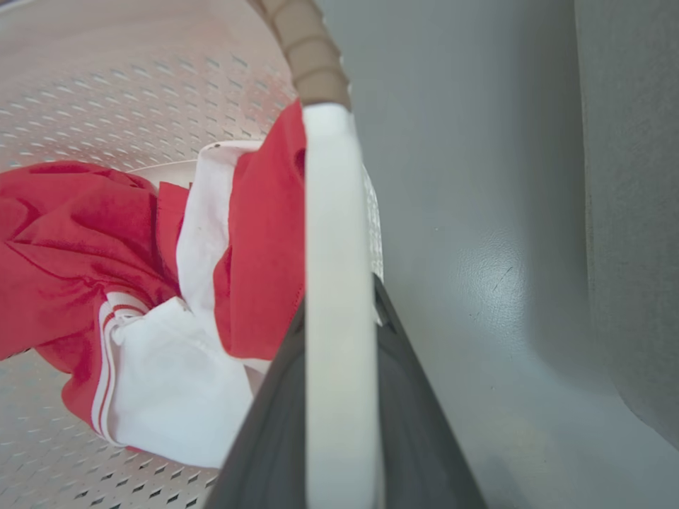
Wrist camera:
[INFO] pixel (x=180, y=379) depth from viewpoint: 16.1 cm
[INFO] pixel (x=187, y=449) z-depth: 16.7 cm
[INFO] pixel (x=117, y=457)/pixel (x=74, y=211) farther from lens: pixel (x=117, y=457)
[INFO] depth reading for pixel (x=160, y=368): 16.0 cm
[INFO] point-to-point distance pixel (x=74, y=211)–pixel (x=180, y=379): 10.0 cm
[INFO] pixel (x=101, y=449) z-depth: 20.0 cm
